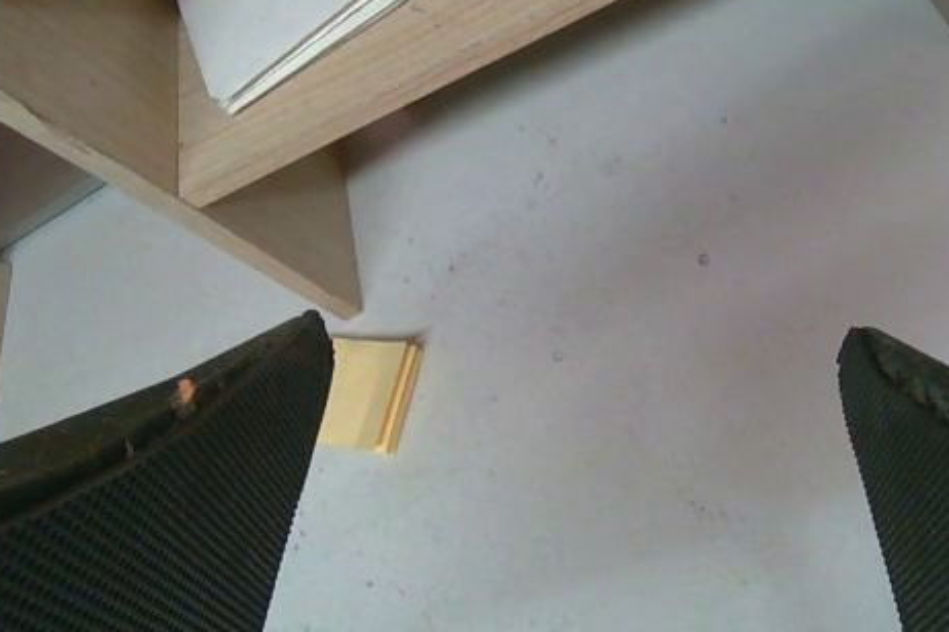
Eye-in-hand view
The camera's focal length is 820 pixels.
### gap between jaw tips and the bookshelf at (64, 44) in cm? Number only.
24.7

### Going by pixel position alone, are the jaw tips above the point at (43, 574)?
yes

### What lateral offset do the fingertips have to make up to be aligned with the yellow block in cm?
10.3 to the left

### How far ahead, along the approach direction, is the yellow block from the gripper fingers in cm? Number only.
11.5

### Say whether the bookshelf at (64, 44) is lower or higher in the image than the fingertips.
higher

